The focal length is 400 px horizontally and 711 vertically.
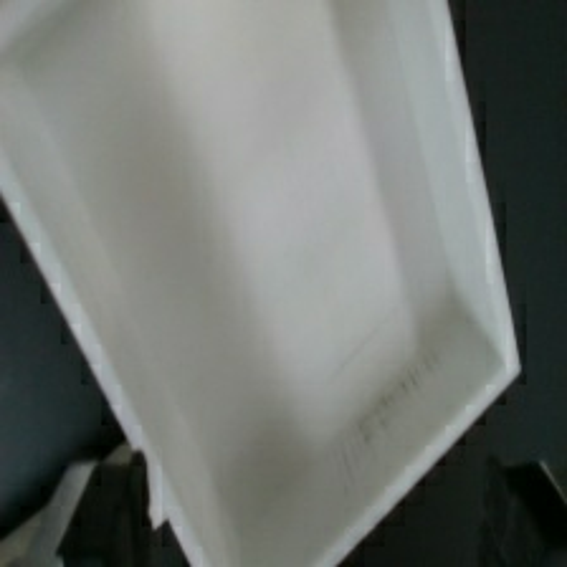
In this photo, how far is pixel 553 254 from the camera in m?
0.266

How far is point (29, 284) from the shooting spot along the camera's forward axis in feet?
0.670

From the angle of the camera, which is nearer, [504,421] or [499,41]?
[499,41]

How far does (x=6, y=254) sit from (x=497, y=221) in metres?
0.277

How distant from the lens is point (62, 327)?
212 millimetres

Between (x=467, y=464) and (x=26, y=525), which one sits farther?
(x=467, y=464)

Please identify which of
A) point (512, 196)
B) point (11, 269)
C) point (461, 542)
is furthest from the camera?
point (461, 542)

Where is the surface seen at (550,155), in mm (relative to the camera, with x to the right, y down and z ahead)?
(165, -44, 251)

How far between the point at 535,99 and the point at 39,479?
31.5 cm

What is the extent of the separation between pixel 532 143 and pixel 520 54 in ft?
0.109

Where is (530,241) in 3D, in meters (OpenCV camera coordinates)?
(0.157, -0.014, 0.260)

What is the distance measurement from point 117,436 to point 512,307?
253 millimetres

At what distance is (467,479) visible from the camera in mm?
287

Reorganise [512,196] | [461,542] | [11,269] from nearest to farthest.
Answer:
[11,269] → [512,196] → [461,542]

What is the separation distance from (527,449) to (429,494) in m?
0.079

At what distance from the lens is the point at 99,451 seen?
0.752ft

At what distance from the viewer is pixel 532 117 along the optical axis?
244mm

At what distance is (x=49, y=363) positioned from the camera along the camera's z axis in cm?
21.4

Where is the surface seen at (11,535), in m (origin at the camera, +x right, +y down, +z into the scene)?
(-0.156, 0.082, 0.226)

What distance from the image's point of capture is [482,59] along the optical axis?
231 millimetres

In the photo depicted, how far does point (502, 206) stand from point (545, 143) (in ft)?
0.111

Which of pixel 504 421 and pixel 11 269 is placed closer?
pixel 11 269

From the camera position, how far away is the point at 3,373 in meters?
0.210
